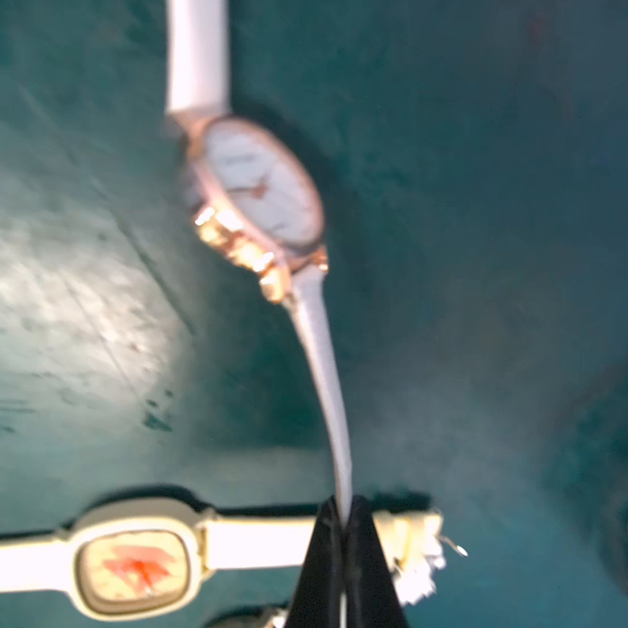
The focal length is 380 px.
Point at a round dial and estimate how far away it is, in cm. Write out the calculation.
Pixel: (262, 177)
Opposite edges: (233, 204), (296, 159)
Apparent span = sqrt((296 - 233)^2 + (204 - 159)^2) = 77 px
True span ≈ 1.7 cm
Depth = focal length * true span / apparent span = 380 * 1.7 / 77 = 8.4 cm
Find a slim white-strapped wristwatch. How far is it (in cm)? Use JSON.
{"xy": [262, 212], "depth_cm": 8.3}
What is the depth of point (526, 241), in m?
0.11
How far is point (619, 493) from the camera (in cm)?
15.6
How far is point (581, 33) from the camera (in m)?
0.10
